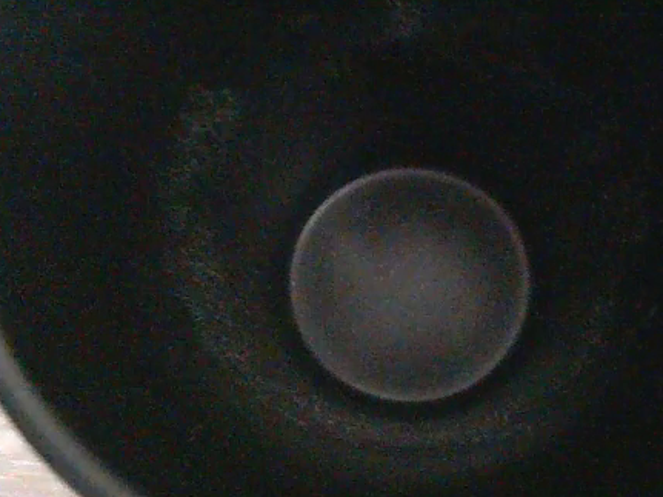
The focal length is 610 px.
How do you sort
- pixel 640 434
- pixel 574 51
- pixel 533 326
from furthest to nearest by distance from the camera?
pixel 533 326, pixel 574 51, pixel 640 434

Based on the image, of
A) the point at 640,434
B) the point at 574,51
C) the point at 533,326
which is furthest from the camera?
the point at 533,326

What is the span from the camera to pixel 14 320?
58 mm

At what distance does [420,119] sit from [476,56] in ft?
0.07

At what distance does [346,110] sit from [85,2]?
0.06 meters

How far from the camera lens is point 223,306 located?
104mm

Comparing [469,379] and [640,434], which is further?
[469,379]

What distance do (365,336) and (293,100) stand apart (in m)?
0.05

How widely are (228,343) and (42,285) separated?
0.04m

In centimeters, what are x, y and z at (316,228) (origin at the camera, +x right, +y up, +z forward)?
(-0.3, 0.4, 13.5)

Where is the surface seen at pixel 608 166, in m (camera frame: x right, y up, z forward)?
(0.046, 0.014, 0.097)

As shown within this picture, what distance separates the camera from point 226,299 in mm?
107

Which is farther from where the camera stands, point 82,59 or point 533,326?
point 533,326

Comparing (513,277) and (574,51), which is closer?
(574,51)

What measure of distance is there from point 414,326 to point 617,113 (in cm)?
6.0

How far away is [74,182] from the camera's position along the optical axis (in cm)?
7.5

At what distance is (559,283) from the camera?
113 millimetres

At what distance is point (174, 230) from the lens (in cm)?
9.8

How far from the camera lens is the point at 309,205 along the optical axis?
0.433 ft

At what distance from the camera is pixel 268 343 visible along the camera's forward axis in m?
0.11

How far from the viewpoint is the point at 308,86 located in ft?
0.36

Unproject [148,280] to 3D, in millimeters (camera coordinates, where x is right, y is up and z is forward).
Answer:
(-26, -5, 88)

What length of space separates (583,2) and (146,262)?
0.07 metres
